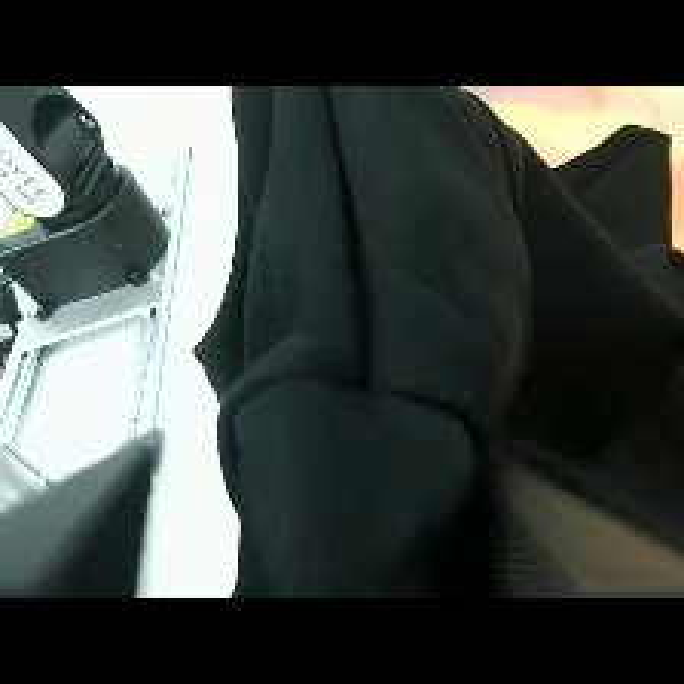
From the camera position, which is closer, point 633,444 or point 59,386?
point 633,444

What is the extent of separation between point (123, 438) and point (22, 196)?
0.715 ft

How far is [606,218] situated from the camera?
1.538ft

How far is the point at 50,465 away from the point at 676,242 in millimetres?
472

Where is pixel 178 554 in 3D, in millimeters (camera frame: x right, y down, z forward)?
(-75, 112, 445)

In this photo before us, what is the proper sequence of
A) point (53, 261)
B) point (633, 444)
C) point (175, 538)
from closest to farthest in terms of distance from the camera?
point (633, 444)
point (175, 538)
point (53, 261)

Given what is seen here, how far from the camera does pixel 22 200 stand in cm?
57.5

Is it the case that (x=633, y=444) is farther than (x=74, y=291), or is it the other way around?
(x=74, y=291)

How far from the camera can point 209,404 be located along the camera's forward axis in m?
0.526

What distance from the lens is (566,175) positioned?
0.517m

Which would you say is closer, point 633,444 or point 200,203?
point 633,444

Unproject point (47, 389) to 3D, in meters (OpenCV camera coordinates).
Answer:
(-0.221, 0.009, 0.621)

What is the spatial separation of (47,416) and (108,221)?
183 mm

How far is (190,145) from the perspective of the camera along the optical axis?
0.840 meters

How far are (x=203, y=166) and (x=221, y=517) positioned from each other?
478 mm

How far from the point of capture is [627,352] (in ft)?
1.033

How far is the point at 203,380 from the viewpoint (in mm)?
547

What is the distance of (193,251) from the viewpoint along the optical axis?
675mm

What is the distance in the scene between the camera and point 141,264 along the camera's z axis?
66.7 cm

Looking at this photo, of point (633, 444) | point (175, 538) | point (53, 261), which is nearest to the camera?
point (633, 444)

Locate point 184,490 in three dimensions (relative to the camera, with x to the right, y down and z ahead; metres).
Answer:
(-0.077, 0.076, 0.479)

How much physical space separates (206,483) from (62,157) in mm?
309

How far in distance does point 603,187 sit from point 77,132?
1.407 ft
